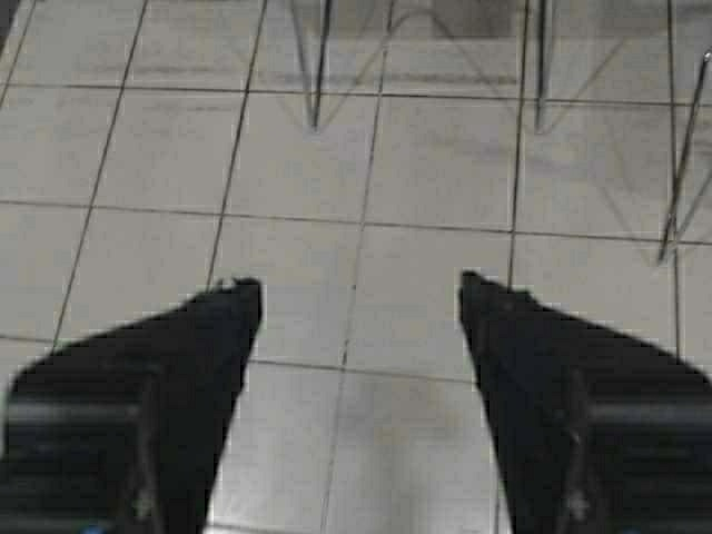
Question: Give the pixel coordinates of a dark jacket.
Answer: I can't find the dark jacket in this picture.

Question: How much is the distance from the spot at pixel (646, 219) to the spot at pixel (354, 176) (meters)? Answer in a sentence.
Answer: Measured point to point, the spot at pixel (646, 219) and the spot at pixel (354, 176) are 0.56 meters apart.

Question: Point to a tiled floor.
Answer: (367, 279)

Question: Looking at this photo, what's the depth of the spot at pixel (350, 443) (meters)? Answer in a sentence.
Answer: In this image, the depth of the spot at pixel (350, 443) is roughly 1.25 meters.

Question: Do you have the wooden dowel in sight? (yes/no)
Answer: no

